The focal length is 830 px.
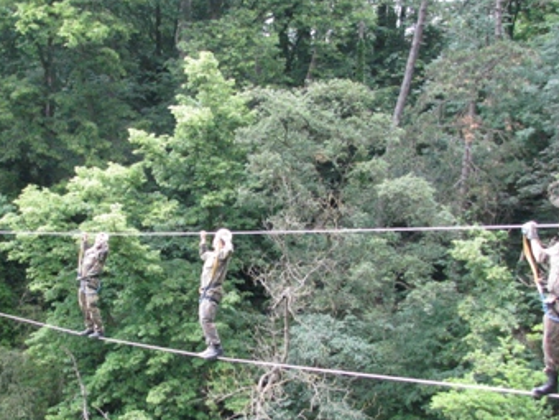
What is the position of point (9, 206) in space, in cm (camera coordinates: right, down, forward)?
(-642, -8, 1938)

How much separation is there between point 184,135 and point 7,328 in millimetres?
7295

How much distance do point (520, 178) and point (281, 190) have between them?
6.40m

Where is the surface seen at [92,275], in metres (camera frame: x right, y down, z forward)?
(-2.69, 0.95, 11.78)

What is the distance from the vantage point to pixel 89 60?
21271 millimetres

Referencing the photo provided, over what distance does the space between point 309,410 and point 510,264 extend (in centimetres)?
685

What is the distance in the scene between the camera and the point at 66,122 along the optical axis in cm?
2085

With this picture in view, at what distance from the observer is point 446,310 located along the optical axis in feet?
55.4

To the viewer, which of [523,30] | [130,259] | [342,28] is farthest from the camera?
[523,30]

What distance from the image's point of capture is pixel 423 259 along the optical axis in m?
17.0

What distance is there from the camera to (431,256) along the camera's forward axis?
1685 centimetres

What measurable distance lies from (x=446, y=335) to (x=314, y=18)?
10.2 metres

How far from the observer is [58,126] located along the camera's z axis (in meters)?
20.6

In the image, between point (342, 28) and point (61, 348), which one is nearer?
point (61, 348)

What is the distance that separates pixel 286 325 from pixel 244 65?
7.26 metres

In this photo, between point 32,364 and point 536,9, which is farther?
point 536,9

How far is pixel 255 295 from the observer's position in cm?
1963

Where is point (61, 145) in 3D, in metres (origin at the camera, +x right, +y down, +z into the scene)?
(-5.65, -1.66, 21.32)

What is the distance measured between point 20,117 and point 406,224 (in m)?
10.4

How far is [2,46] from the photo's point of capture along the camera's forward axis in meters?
22.0

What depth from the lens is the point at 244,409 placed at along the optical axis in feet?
50.3

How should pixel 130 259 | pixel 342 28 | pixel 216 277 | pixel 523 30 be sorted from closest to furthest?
pixel 216 277 < pixel 130 259 < pixel 342 28 < pixel 523 30

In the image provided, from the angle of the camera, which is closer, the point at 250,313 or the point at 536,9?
the point at 250,313
